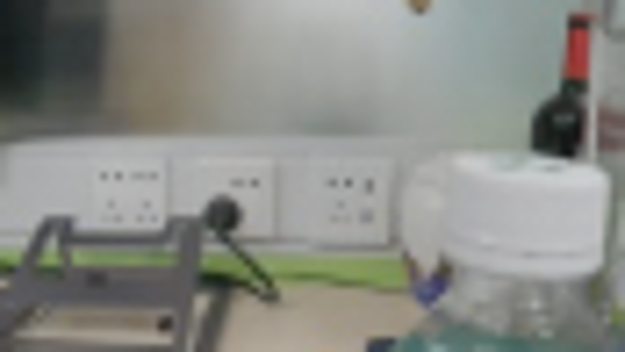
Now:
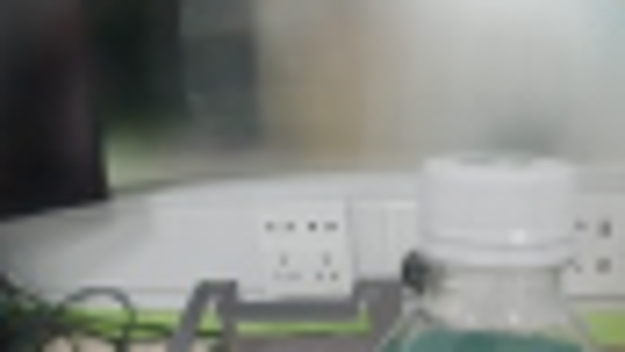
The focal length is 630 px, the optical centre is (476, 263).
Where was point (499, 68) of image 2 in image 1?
[297, 55]
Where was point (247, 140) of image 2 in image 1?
[91, 104]
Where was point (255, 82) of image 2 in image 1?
[103, 55]
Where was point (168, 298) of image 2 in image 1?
[13, 238]
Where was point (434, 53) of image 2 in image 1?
[247, 40]
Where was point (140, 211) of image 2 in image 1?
out of view
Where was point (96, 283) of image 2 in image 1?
out of view
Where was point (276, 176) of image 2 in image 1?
[112, 135]
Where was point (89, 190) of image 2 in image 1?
out of view
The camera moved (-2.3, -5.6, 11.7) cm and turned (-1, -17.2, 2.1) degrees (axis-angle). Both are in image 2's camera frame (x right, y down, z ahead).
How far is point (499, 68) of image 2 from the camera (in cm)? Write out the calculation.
In image 1: (297, 55)
Lens distortion: too large to triangulate
Depth ≈ 48.4 cm
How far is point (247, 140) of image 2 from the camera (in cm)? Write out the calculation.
In image 1: (91, 104)
Lens distortion: too large to triangulate
Depth ≈ 52.5 cm
